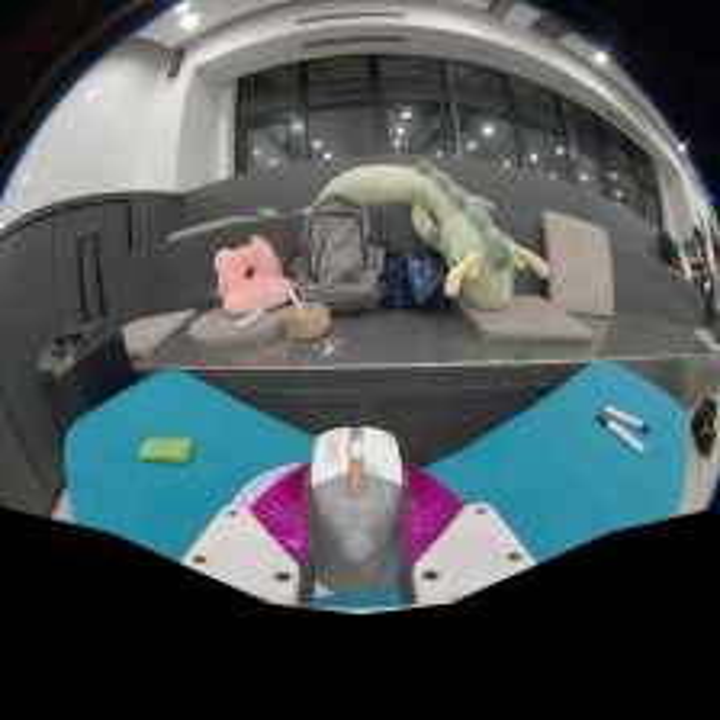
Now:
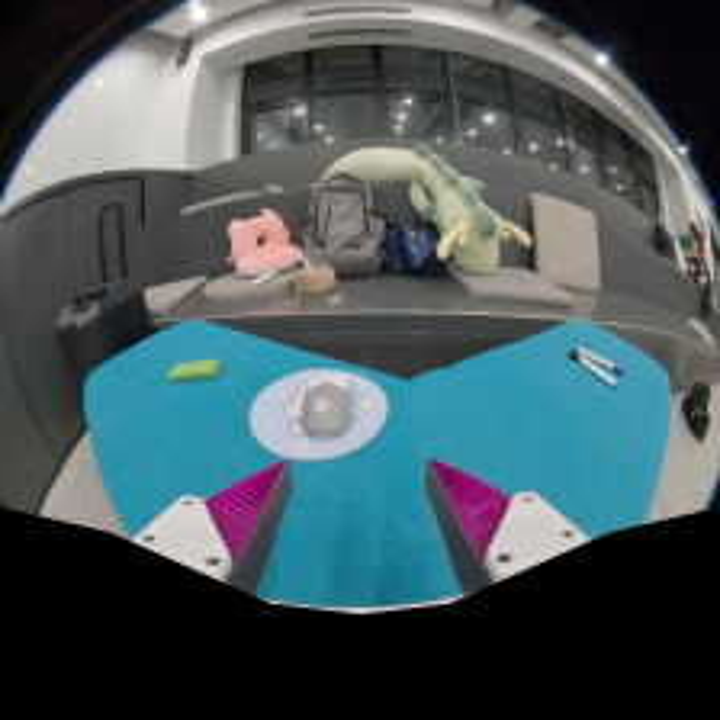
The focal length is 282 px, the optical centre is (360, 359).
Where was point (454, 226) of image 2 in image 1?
[464, 257]
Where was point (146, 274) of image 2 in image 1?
[133, 305]
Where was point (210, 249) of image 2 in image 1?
[199, 278]
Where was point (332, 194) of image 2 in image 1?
[326, 220]
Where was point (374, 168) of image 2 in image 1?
[372, 189]
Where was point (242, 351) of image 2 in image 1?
[219, 424]
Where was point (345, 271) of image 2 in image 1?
[342, 308]
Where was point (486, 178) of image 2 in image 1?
[495, 197]
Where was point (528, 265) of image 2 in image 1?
[541, 292]
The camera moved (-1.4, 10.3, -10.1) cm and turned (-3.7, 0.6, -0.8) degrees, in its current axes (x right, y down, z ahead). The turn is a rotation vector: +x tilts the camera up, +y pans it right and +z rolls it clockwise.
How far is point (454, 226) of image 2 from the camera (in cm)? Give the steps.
Match in image 1: (464, 257)
Lens distortion: too large to triangulate
Depth by eye ≈ 85.9 cm
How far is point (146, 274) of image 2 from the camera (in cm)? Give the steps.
Match in image 1: (133, 305)
Lens distortion: too large to triangulate
Depth by eye ≈ 122.5 cm
